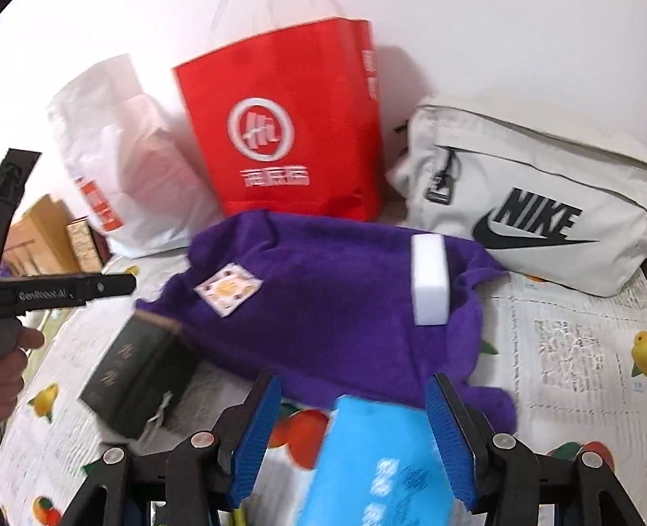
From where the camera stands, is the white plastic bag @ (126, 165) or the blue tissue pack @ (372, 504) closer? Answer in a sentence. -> Between the white plastic bag @ (126, 165) and the blue tissue pack @ (372, 504), the one more in the foreground is the blue tissue pack.
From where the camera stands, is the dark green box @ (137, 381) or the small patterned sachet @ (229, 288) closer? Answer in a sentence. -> Between the dark green box @ (137, 381) and the small patterned sachet @ (229, 288), the one more in the foreground is the dark green box.
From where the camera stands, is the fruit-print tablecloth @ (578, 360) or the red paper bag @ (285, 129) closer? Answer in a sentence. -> Between the fruit-print tablecloth @ (578, 360) and the red paper bag @ (285, 129), the one more in the foreground is the fruit-print tablecloth.
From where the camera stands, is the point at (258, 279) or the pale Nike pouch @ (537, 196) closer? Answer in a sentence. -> Between the point at (258, 279) and the pale Nike pouch @ (537, 196), the one more in the foreground is the pale Nike pouch @ (537, 196).
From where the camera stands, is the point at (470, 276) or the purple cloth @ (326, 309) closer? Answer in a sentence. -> Between the point at (470, 276) and the purple cloth @ (326, 309), the one more in the foreground is the point at (470, 276).
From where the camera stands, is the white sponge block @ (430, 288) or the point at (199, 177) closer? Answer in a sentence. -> Between the white sponge block @ (430, 288) and the point at (199, 177), the one more in the foreground is the white sponge block @ (430, 288).
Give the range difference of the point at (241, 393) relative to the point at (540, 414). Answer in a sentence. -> The range offset of the point at (241, 393) beyond the point at (540, 414) is 7.7cm.
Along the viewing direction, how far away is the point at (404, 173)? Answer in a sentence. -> The distance between the lens and the point at (404, 173) is 37.3cm.
